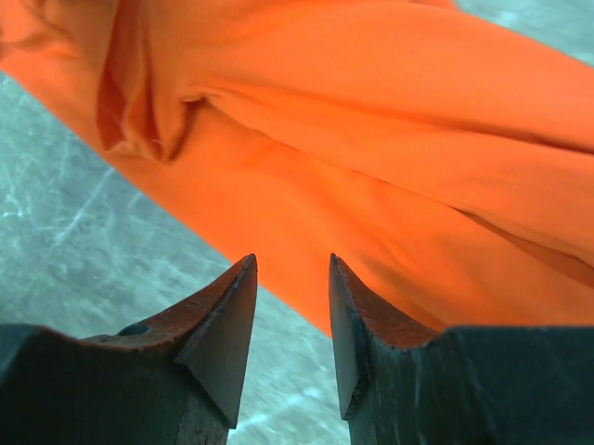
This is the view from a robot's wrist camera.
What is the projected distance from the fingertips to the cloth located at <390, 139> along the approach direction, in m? Around 0.063 m to go.
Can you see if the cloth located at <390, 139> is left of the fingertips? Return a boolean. False
